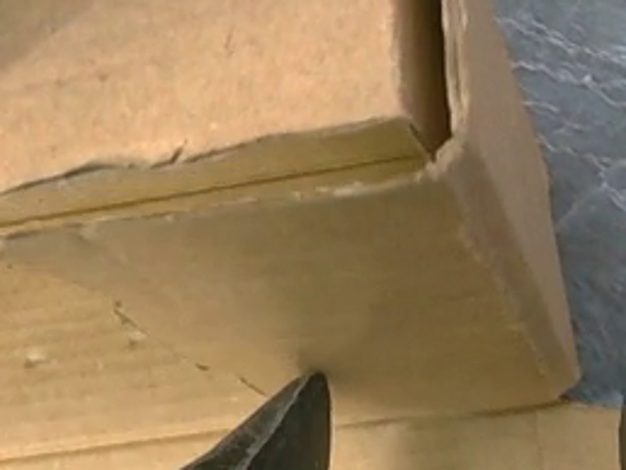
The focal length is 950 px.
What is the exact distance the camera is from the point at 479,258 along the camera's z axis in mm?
100

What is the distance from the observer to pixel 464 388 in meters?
0.15

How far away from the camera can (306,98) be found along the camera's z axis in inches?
3.42

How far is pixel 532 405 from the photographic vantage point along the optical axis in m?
0.16

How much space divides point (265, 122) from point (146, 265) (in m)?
0.03

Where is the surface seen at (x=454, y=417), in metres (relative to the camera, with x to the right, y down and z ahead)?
(0.026, 0.033, 0.170)

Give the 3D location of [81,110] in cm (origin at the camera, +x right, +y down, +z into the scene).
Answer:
(-2.2, -1.2, 9.7)

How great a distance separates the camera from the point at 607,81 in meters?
0.18

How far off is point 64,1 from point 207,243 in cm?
2.9

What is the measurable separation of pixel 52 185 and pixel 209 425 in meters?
0.09

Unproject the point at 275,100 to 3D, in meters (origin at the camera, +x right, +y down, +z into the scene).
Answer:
(-0.003, -0.012, 0.088)

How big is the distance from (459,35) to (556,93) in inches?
3.90

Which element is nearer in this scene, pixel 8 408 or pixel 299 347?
pixel 299 347

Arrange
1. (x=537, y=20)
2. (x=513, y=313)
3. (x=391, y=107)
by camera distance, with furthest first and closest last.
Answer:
(x=537, y=20) > (x=513, y=313) > (x=391, y=107)

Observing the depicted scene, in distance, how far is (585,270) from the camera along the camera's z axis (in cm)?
17.0

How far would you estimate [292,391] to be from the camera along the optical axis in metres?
0.14

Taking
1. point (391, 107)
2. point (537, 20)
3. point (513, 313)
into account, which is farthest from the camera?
point (537, 20)

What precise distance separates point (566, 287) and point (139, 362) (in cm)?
8.2

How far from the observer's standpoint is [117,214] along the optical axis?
96 mm

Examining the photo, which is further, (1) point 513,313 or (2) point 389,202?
(1) point 513,313

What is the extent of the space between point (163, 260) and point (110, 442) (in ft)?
0.30

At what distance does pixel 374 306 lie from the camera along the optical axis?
116 millimetres
